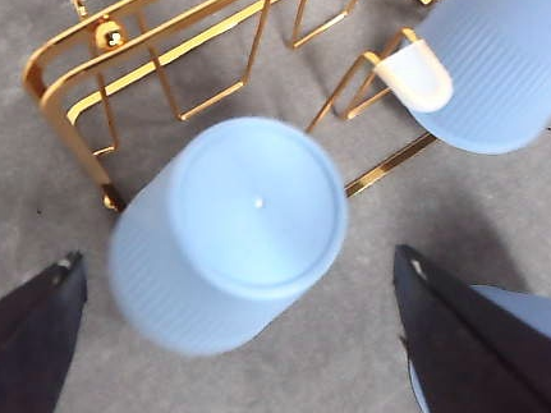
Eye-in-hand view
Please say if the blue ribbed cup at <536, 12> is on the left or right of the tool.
right
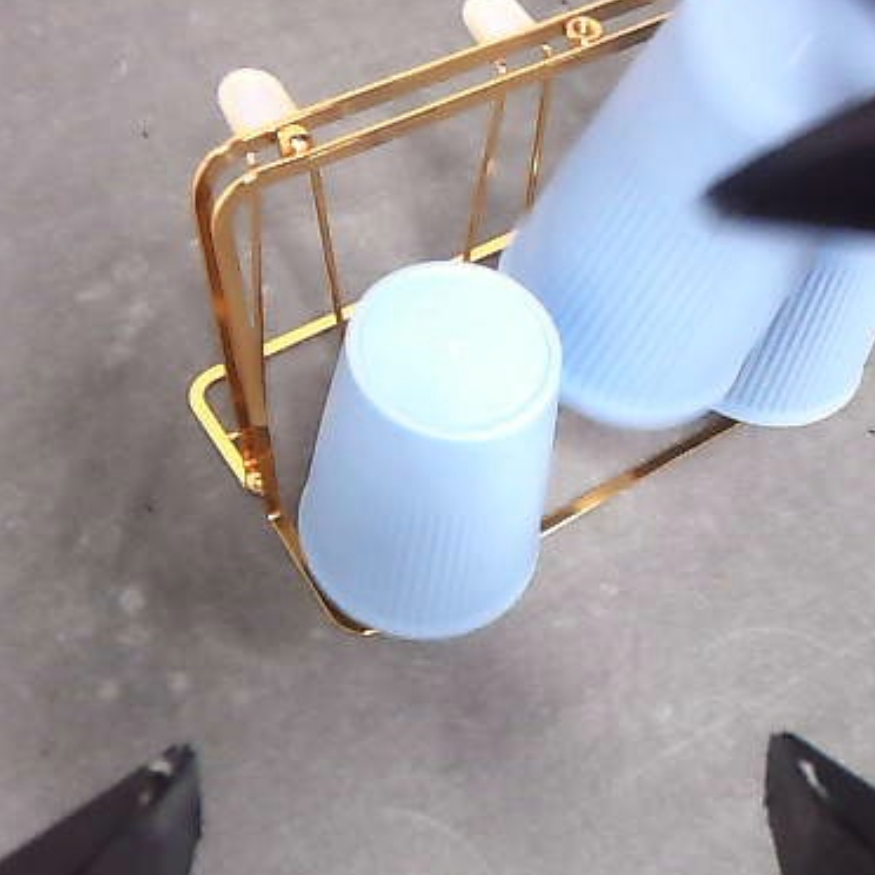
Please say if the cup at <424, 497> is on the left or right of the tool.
left
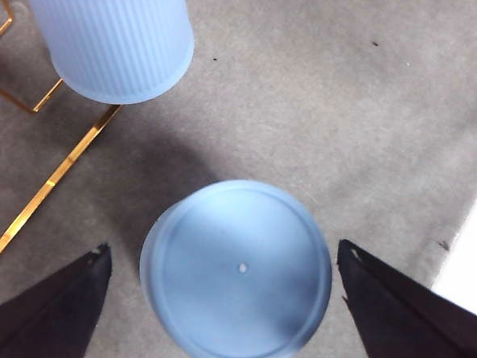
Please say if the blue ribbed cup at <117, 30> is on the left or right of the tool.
left
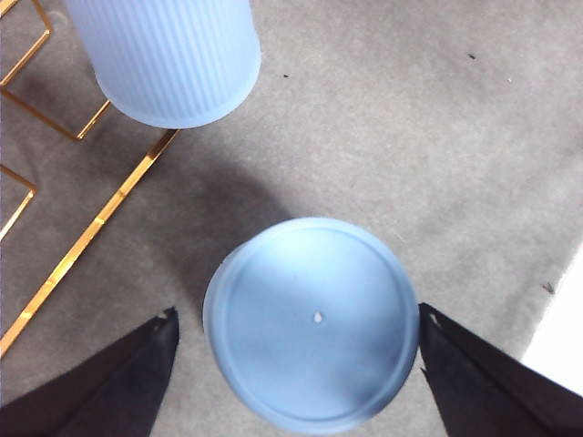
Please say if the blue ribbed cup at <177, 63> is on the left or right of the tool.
left
